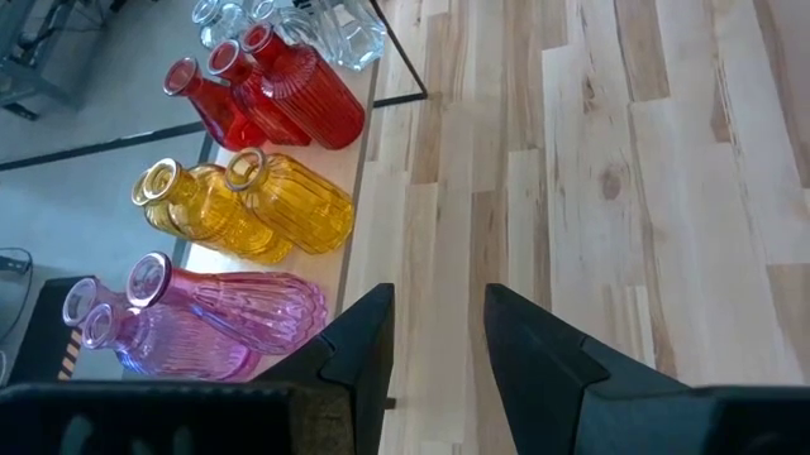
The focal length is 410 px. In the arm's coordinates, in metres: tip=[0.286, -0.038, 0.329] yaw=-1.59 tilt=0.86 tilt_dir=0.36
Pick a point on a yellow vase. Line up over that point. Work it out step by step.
Yellow vase: pixel (301, 206)
Where the gripper would land: (559, 385)
Error right in the image: about -0.153 m
Error up in the image: about 0.122 m
Image right, in the arm's axes = (cos(yaw), sin(yaw)) = (cos(-1.59), sin(-1.59)) = (-0.019, -1.000)
Image up, in the arm's axes = (-sin(yaw), cos(yaw)) = (1.000, -0.019)
Move = error right * image right + error up * image up = -0.153 * (-0.019, -1.000) + 0.122 * (1.000, -0.019) = (0.125, 0.151) m
New position = tip + move = (0.286, -0.038) + (0.125, 0.151) = (0.411, 0.113) m
Distance to move = sqrt(0.125^2 + 0.151^2) = 0.196 m
Lined up before the move (within 0.02 m)? 0.196 >= 0.02, so no
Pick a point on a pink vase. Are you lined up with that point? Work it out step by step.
Pink vase: pixel (167, 345)
Where the gripper would land: (559, 385)
Error right in the image: about -0.242 m
Error up in the image: about 0.019 m
Image right, in the arm's axes = (cos(yaw), sin(yaw)) = (cos(-1.59), sin(-1.59)) = (-0.019, -1.000)
Image up, in the arm's axes = (-sin(yaw), cos(yaw)) = (1.000, -0.019)
Move = error right * image right + error up * image up = -0.242 * (-0.019, -1.000) + 0.019 * (1.000, -0.019) = (0.024, 0.242) m
New position = tip + move = (0.286, -0.038) + (0.024, 0.242) = (0.310, 0.204) m
Distance to move = sqrt(0.024^2 + 0.242^2) = 0.243 m
Lined up (within 0.02 m)? 0.243 >= 0.02, so no
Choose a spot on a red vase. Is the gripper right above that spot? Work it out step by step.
Red vase: pixel (305, 87)
Where the gripper would land: (559, 385)
Error right in the image: about -0.147 m
Error up in the image: about 0.223 m
Image right, in the arm's axes = (cos(yaw), sin(yaw)) = (cos(-1.59), sin(-1.59)) = (-0.019, -1.000)
Image up, in the arm's axes = (-sin(yaw), cos(yaw)) = (1.000, -0.019)
Move = error right * image right + error up * image up = -0.147 * (-0.019, -1.000) + 0.223 * (1.000, -0.019) = (0.226, 0.143) m
New position = tip + move = (0.286, -0.038) + (0.226, 0.143) = (0.512, 0.105) m
Distance to move = sqrt(0.226^2 + 0.143^2) = 0.267 m
Lined up (within 0.02 m)? 0.267 >= 0.02, so no
